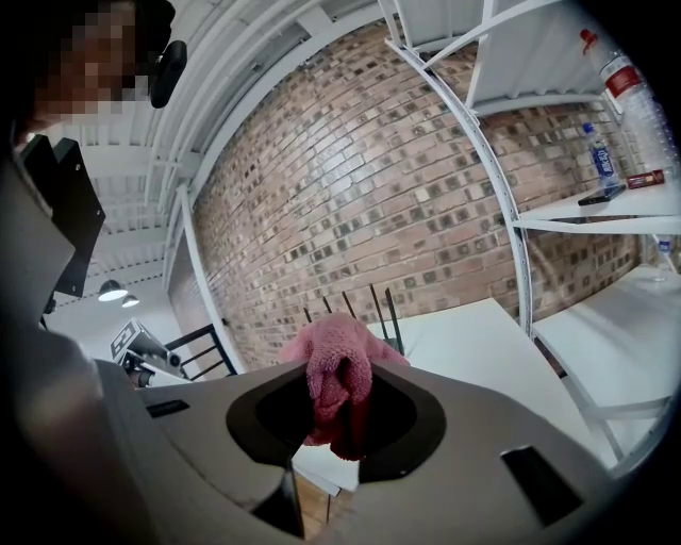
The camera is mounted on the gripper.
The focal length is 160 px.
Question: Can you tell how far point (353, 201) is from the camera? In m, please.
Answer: Around 0.670 m.

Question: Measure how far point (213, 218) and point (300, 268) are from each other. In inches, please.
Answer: Around 47.2 in.

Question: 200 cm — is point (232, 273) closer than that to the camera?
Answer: Yes.

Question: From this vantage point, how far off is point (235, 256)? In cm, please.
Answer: Around 119.7 cm.

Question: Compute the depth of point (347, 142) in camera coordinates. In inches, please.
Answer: Around 24.3 in.

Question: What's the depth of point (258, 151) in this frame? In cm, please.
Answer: Around 86.8 cm.

